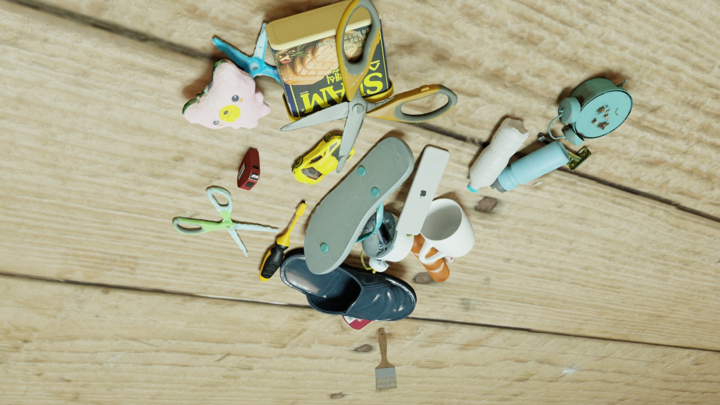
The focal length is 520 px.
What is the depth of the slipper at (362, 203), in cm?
82.0
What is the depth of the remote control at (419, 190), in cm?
82.3
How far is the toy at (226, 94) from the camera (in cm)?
64.4
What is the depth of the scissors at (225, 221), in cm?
83.7
